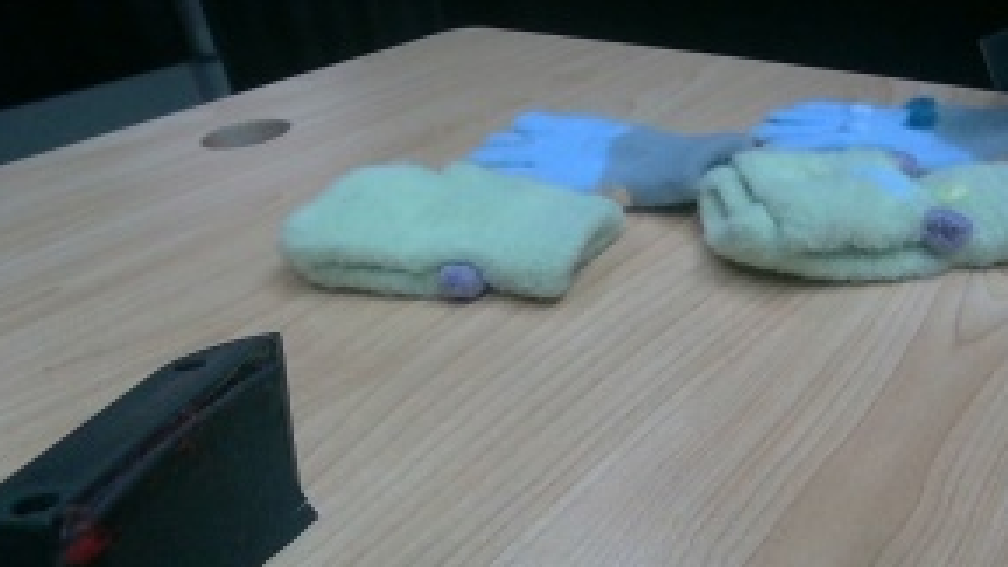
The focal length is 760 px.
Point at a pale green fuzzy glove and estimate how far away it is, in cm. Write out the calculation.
Location: (453, 232)
Edges: (290, 220), (615, 240)
Span in the image = √((615 - 290)² + (240 - 220)²) = 326 px
Physical span ≈ 11.5 cm
Depth = focal length × physical span / span in the image = 760 × 11.5 / 326 = 26.8 cm
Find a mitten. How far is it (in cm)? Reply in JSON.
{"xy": [642, 162], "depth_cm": 30.7}
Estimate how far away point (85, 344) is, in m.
0.25
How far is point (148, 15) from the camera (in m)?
1.53
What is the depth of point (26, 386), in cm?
23.2
